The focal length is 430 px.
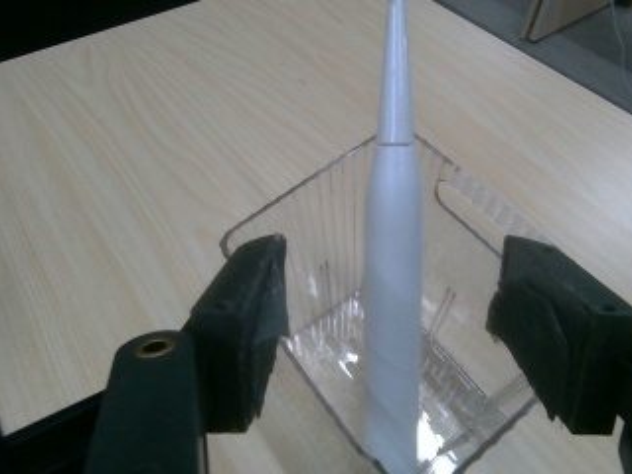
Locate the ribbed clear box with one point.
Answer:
(330, 210)

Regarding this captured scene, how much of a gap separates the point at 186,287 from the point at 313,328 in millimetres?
84

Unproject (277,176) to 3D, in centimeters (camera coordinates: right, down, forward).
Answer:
(-2.8, -4.5, 32.4)

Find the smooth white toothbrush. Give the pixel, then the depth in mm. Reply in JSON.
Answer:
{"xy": [394, 259], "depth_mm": 157}

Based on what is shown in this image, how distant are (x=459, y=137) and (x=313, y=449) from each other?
0.258 meters

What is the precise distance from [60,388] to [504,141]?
0.347 metres

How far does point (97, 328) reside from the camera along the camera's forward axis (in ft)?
0.848

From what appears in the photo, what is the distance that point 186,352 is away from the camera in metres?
0.065

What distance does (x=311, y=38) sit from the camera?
432 millimetres

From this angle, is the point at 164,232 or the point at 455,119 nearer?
the point at 164,232

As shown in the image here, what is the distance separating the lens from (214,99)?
38.0 centimetres

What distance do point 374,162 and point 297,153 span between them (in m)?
0.179

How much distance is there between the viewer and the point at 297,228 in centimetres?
18.6

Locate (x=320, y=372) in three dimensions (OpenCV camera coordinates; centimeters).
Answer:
(0.3, 7.5, 23.8)

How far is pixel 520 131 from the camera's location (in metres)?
0.347

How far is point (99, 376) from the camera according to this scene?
0.794 feet

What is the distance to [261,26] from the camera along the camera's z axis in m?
0.446

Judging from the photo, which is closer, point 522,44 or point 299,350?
point 299,350

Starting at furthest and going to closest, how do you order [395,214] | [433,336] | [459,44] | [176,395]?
[459,44] → [433,336] → [395,214] → [176,395]
